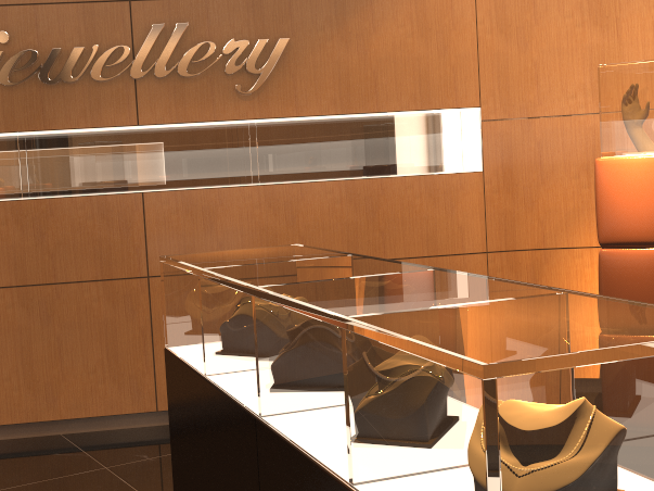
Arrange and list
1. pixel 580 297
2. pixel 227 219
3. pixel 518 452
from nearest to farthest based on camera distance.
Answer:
pixel 518 452 → pixel 580 297 → pixel 227 219

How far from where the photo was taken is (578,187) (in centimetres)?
616

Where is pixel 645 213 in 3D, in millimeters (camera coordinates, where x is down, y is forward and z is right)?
(-171, 5233, 1685)

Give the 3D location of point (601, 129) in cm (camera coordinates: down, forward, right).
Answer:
(-63, 532, 148)

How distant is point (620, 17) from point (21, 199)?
3.80 m

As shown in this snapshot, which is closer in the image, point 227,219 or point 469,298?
point 469,298

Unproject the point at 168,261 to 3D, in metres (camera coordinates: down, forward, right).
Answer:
(0.06, 3.71, -0.62)

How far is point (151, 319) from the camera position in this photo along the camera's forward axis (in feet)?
19.1

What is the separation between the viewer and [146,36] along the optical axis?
5694 millimetres

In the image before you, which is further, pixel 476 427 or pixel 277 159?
pixel 277 159

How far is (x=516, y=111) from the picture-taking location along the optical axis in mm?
6153

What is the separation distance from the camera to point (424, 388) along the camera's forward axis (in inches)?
68.7

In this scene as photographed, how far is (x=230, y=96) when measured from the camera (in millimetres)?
5814

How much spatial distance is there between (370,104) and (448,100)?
1.64ft

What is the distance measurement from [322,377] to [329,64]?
396 cm

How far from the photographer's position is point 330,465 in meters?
2.22

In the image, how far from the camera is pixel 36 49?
18.3ft

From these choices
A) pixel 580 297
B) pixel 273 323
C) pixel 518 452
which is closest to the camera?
pixel 518 452

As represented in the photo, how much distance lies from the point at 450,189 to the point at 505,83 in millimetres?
754

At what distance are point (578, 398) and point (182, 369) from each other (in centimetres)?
220

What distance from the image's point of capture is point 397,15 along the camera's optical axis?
5.98 m

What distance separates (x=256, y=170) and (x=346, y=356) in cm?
390
